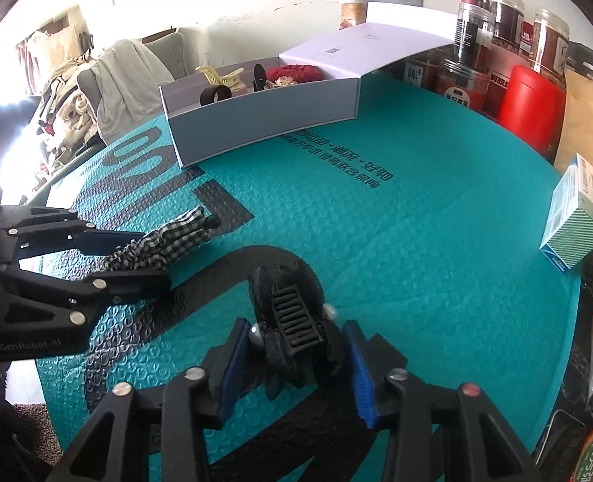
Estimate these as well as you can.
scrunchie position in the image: (166, 242)
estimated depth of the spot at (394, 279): 14.1 centimeters.
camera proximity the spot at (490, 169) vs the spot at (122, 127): The spot at (490, 169).
